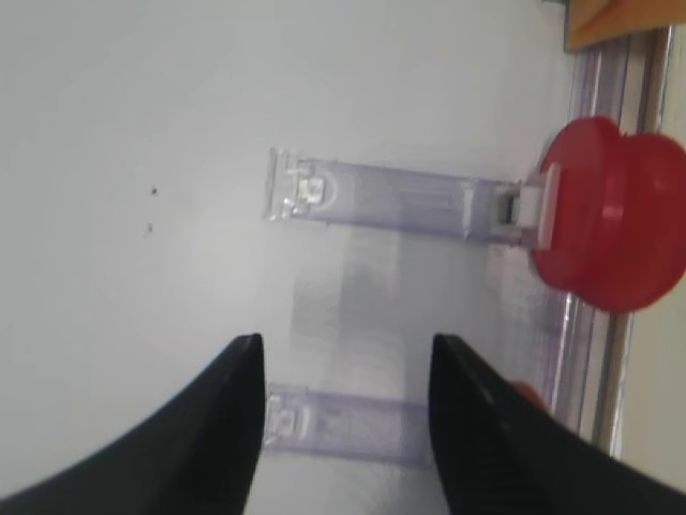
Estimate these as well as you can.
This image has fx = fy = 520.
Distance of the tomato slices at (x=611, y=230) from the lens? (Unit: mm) 220
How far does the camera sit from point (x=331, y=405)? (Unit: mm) 294
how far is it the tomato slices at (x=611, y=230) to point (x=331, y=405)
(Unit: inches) 6.7
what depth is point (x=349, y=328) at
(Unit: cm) 29.4
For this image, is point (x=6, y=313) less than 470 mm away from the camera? Yes
